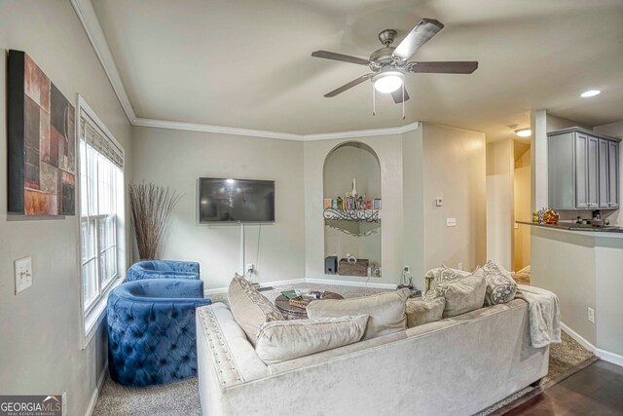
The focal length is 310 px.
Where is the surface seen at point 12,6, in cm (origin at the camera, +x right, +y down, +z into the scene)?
(-109, -74, 112)

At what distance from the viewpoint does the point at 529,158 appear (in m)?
6.21

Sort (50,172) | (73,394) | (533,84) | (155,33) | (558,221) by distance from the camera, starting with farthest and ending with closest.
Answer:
1. (558,221)
2. (533,84)
3. (155,33)
4. (73,394)
5. (50,172)

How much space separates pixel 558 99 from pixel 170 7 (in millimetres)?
4163

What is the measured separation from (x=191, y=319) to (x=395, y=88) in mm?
2330

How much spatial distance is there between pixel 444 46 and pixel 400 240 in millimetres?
3125

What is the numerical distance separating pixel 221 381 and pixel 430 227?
4093mm

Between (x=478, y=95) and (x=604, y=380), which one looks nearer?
(x=604, y=380)

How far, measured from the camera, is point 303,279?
17.5 ft

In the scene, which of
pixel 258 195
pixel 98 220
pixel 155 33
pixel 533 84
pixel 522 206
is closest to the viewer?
pixel 155 33

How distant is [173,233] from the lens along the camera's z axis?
4430 mm

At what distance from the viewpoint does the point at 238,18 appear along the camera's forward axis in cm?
206

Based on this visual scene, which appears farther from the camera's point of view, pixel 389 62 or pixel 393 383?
pixel 389 62

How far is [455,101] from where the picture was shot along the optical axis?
12.1 feet

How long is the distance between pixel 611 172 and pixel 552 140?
1372 millimetres

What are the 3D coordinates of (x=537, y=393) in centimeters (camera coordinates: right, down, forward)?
(161, 131, 218)

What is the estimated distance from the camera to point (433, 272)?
2738mm

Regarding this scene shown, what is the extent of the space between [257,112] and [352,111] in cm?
126

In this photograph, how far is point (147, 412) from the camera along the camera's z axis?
201cm

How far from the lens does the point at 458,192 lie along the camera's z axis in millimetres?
4934

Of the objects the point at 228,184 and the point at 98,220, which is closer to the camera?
the point at 98,220

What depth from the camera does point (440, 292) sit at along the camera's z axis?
6.26 feet

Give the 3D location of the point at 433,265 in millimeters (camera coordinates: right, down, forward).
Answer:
(1854, 872, 4660)
